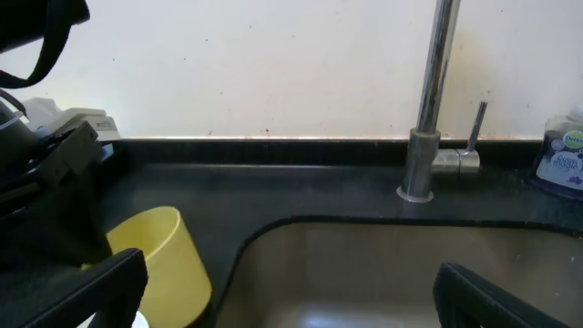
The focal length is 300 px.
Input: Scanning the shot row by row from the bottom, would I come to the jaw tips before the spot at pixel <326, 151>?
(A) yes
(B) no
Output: (A) yes
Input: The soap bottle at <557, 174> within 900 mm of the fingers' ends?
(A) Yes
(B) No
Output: (A) Yes
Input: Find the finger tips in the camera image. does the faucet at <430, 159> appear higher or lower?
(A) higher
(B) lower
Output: (A) higher
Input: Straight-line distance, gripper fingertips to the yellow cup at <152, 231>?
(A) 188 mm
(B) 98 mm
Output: (A) 188 mm
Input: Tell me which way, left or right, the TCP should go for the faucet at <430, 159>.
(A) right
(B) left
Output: (A) right
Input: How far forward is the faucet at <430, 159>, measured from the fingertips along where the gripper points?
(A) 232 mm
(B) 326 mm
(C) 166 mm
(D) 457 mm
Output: (A) 232 mm
